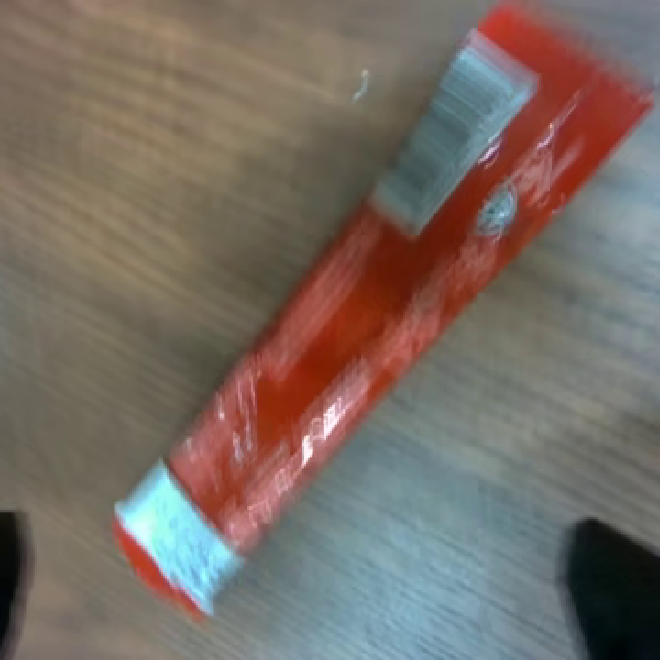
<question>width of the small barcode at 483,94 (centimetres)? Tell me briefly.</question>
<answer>1.3cm wide.</answer>
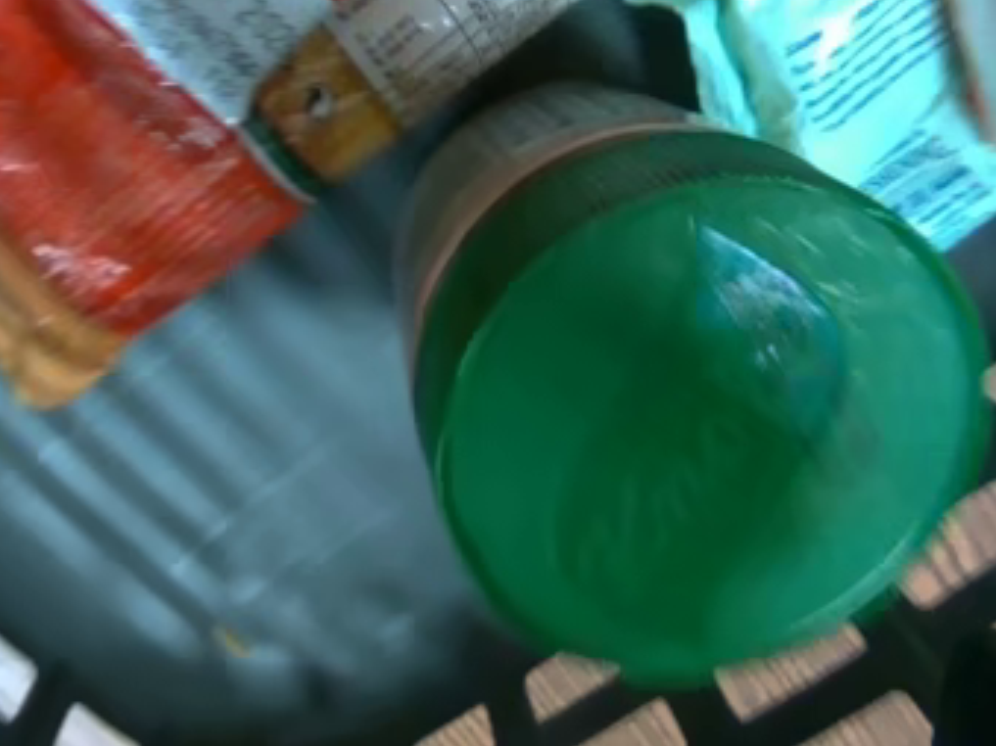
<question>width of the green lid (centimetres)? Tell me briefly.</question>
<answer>6.3cm wide.</answer>
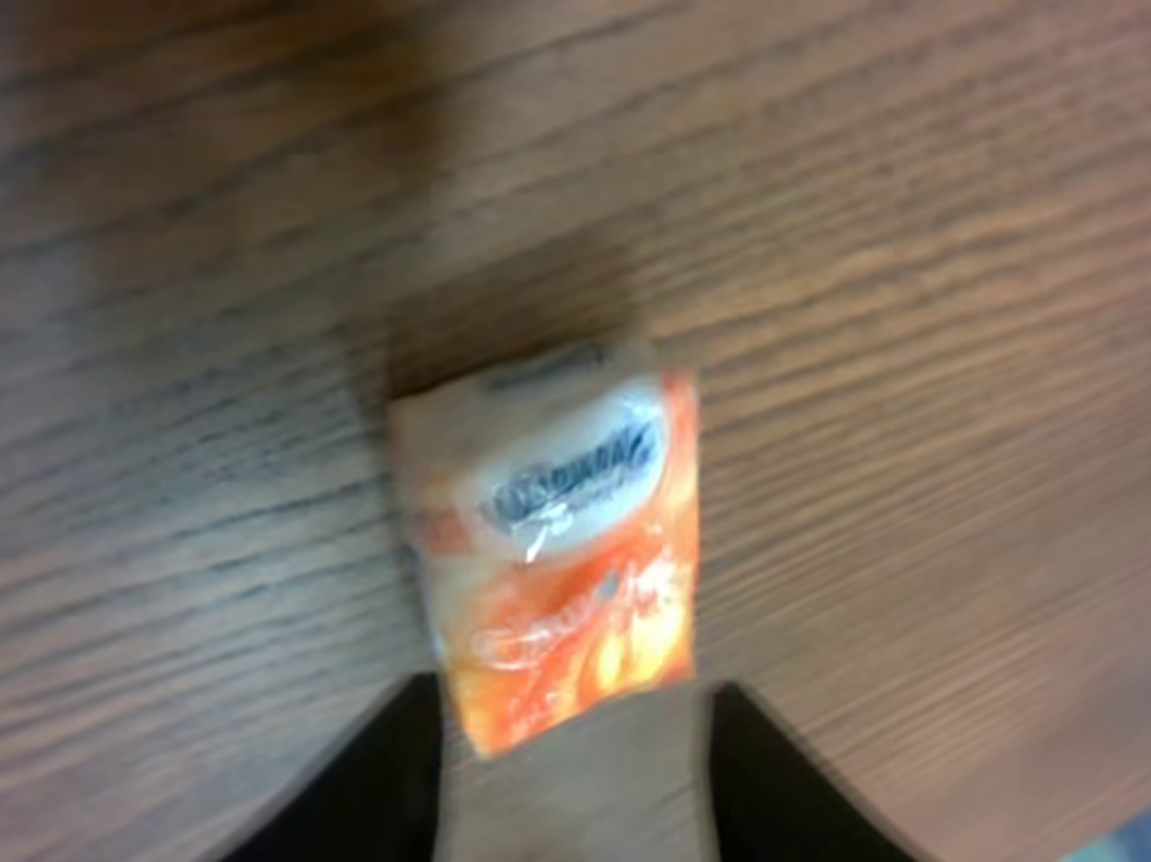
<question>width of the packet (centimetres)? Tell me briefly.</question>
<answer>5.1cm wide.</answer>
